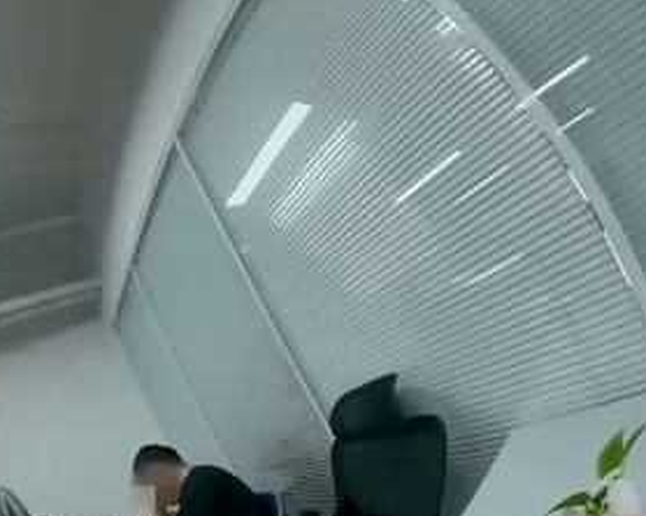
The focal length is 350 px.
the spot at 68,252 further from lens than the spot at 628,359
Reply YES or NO. -> YES.
Let me know the depth of the spot at 184,175. [meters] No need to be exact. -> Depth: 1.6 meters.
Estimate the camera's range to the spot at 412,187. [meters] No need to be exact. -> 0.9 meters or so.
How far are the spot at 628,359 and the spot at 412,187 from each other, in meters? No need to be exact. -> Somewhere around 0.6 meters.
How far back from the lens is the spot at 110,94, in meters? No need to be exact. -> 2.1 meters from the camera.
